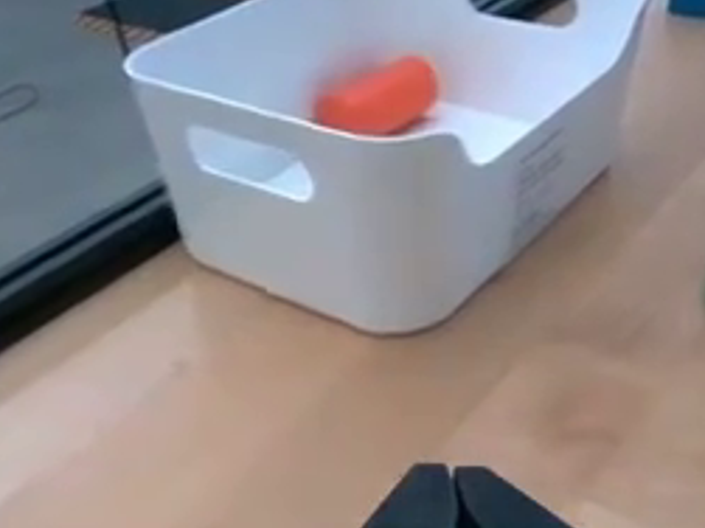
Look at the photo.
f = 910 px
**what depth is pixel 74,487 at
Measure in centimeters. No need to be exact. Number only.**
28

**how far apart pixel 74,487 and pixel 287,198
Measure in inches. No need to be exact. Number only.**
5

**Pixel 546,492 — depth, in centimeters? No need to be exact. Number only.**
26

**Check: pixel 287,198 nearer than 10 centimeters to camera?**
Nope.

